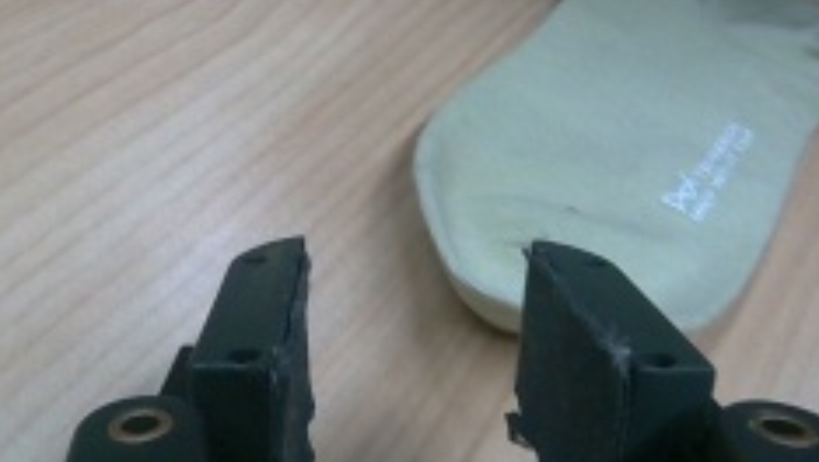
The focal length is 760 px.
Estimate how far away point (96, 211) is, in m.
0.152
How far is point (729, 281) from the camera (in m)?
0.162
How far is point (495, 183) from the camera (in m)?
0.168
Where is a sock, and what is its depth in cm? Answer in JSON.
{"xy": [617, 145], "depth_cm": 18.4}
